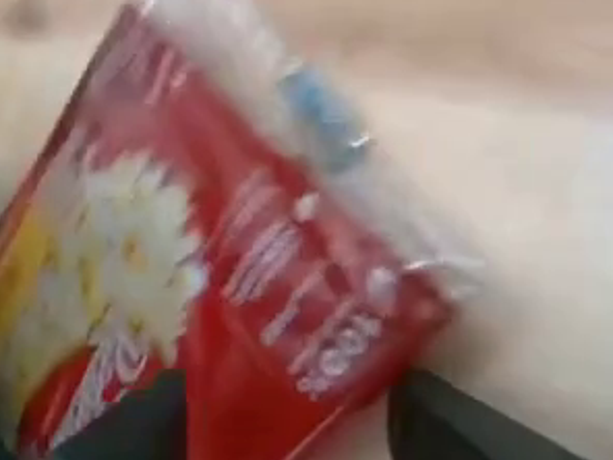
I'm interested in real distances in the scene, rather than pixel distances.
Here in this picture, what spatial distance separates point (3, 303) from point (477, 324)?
0.332 ft

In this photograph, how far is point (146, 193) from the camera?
12.7 centimetres

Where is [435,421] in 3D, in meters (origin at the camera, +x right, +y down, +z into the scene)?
(0.016, 0.025, 0.087)

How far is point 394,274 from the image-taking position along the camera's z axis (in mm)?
101

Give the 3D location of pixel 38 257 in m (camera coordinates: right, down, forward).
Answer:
(-0.059, 0.006, 0.140)

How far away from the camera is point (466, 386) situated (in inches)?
4.32

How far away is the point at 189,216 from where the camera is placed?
12.1cm

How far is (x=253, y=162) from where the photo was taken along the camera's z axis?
11.7cm

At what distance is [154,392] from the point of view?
89 mm

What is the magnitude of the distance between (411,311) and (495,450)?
28 millimetres

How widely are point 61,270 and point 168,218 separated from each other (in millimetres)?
31

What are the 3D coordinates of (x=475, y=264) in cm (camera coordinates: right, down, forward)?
(2.7, 0.6, 11.3)

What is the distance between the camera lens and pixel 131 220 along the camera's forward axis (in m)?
0.128

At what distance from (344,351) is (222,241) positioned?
30mm

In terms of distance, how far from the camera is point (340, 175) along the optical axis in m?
0.116

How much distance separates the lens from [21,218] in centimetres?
14.4
